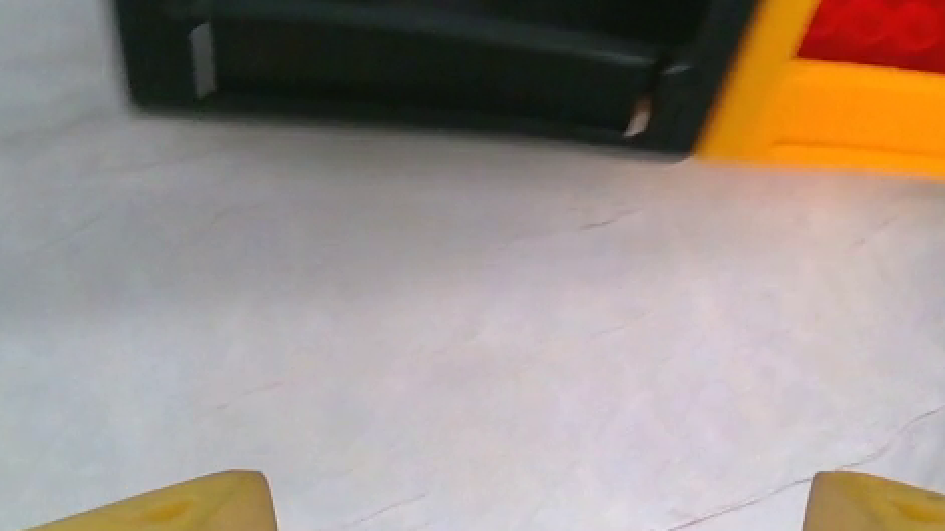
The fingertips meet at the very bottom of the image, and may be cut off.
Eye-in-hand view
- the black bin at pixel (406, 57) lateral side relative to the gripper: Left.
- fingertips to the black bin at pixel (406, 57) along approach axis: 8.7 centimetres.
